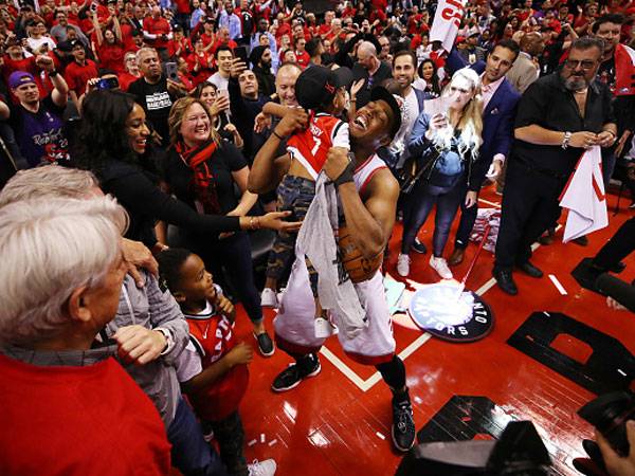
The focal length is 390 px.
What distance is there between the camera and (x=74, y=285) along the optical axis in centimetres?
92

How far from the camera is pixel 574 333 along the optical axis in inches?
133

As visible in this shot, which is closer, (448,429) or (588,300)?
(448,429)

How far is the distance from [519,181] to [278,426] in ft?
9.57

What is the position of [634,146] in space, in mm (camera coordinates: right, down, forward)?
(4018, -1160, 4934)

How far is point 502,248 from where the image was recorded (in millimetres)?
3887

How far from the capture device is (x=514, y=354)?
3.18 m

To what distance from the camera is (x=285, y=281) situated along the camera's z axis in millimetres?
3705

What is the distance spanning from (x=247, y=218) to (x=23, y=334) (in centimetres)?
153

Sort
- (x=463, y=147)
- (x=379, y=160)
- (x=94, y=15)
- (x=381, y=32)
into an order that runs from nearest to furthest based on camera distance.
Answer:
(x=379, y=160) < (x=463, y=147) < (x=94, y=15) < (x=381, y=32)

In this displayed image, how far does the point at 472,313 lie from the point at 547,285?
3.47 ft

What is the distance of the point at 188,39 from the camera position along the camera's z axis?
9.57 metres

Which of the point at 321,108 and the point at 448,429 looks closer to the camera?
the point at 321,108

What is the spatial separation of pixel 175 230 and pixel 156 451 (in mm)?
2278

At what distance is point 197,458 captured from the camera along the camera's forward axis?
1702 mm

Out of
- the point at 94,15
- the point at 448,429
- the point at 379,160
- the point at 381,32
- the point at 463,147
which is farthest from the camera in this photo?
the point at 381,32

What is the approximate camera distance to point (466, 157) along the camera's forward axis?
360 centimetres

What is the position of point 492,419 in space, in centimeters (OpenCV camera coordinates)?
(119, 123, 264)

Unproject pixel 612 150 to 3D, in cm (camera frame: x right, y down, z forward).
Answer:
(301, -89, 398)

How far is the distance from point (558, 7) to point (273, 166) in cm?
1559

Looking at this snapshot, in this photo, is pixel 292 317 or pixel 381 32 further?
pixel 381 32

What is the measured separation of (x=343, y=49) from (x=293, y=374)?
18.0 ft

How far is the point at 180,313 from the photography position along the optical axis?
64.9 inches
